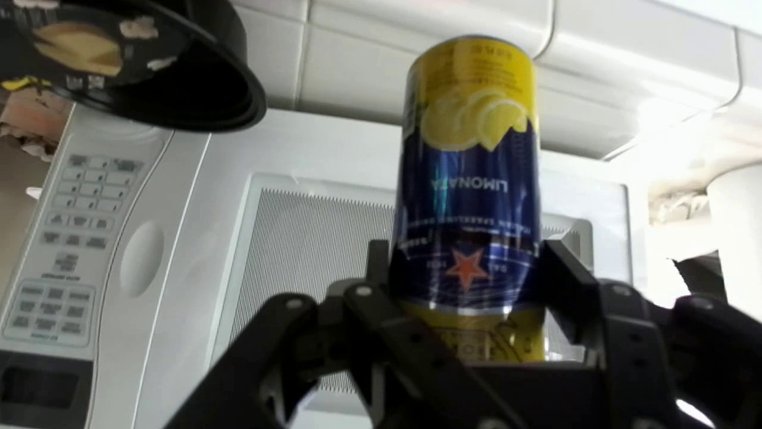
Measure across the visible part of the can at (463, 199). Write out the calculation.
Real size ≈ 5.1 cm
Edge pixels: (395, 202), (539, 197)
Apparent size = sqrt((539 - 395)^2 + (202 - 197)^2) = 144 px
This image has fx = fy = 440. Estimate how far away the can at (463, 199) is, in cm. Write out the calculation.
Depth = focal length * real size / apparent size = 440 * 5.1 / 144 = 15.6 cm
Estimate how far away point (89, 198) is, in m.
0.375
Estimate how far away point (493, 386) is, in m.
0.089
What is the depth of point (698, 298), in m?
0.117
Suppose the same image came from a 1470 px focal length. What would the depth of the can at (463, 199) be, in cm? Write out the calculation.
Depth = focal length * real size / apparent size = 1470 * 5.1 / 144 = 52.1 cm
